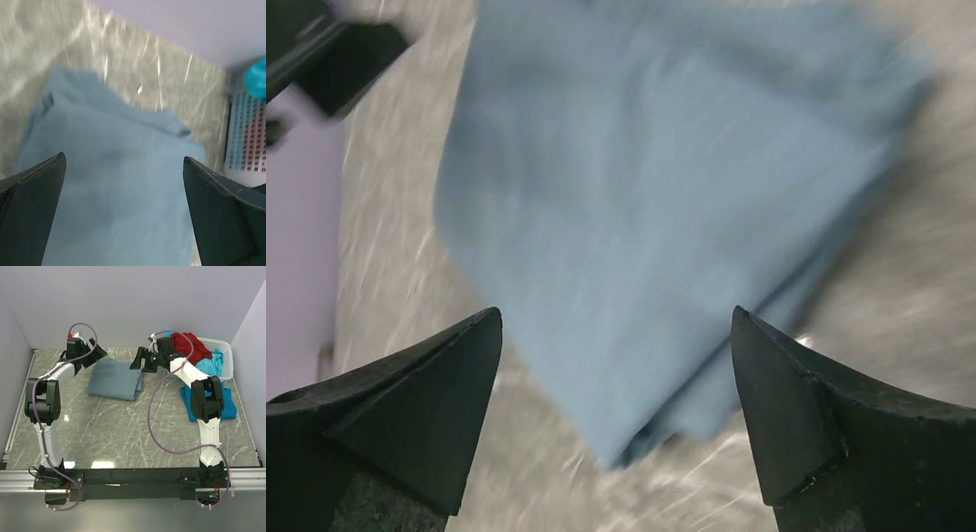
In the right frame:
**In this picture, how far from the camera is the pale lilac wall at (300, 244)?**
61.7 cm

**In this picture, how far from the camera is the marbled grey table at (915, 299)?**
17.9 cm

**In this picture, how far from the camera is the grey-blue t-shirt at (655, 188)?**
25.6 cm

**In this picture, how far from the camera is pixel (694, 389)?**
24.9 cm

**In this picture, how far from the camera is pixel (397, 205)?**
47.9 cm

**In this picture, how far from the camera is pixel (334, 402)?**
6.9 cm

